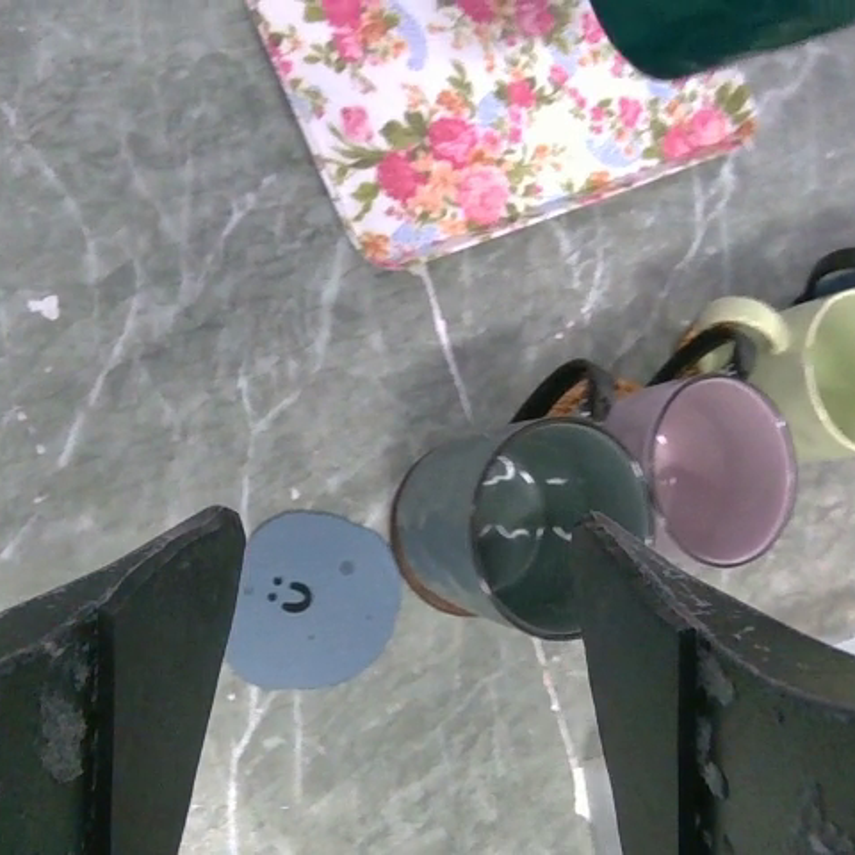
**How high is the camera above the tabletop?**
364 millimetres

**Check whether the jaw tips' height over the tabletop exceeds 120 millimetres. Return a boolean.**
True

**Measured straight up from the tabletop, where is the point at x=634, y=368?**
0 millimetres

